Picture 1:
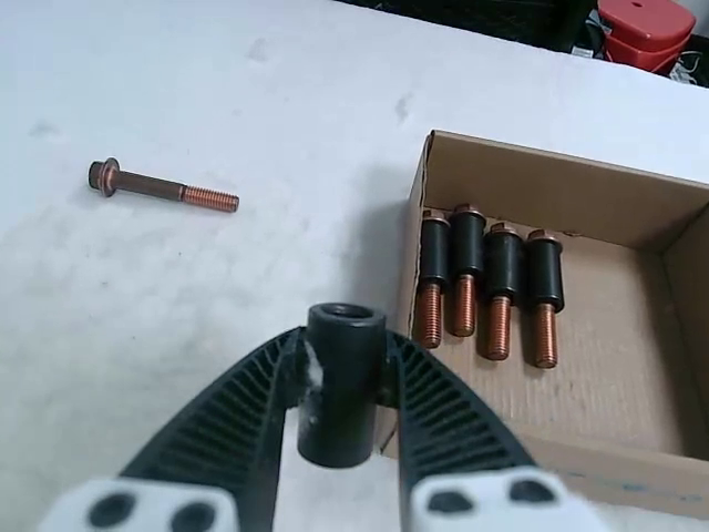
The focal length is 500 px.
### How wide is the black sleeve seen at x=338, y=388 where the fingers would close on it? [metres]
In reality, the black sleeve seen at x=338, y=388 is 0.019 meters wide.

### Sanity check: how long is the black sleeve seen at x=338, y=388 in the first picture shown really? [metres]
Measured along its longest side, the black sleeve seen at x=338, y=388 in the first picture shown is about 0.042 meters.

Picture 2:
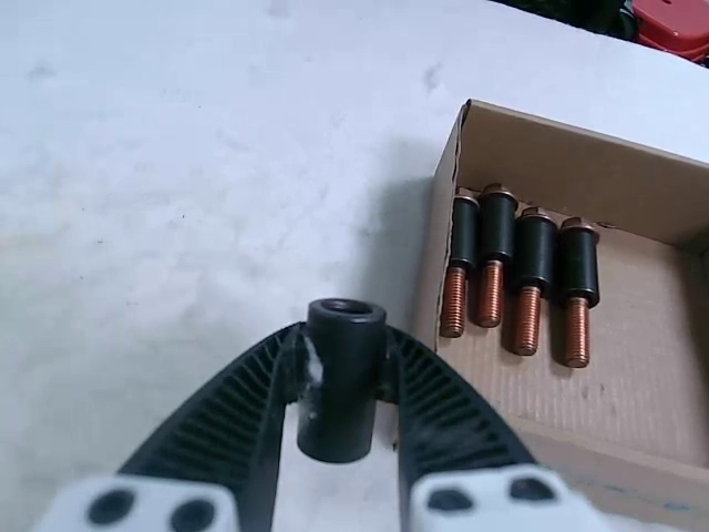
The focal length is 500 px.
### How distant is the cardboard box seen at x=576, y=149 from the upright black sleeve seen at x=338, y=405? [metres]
As the crow flies, the upright black sleeve seen at x=338, y=405 to the cardboard box seen at x=576, y=149 is 0.177 meters.

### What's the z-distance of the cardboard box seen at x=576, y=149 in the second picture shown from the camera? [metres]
The camera is separated from the cardboard box seen at x=576, y=149 in the second picture shown by 0.235 meters.

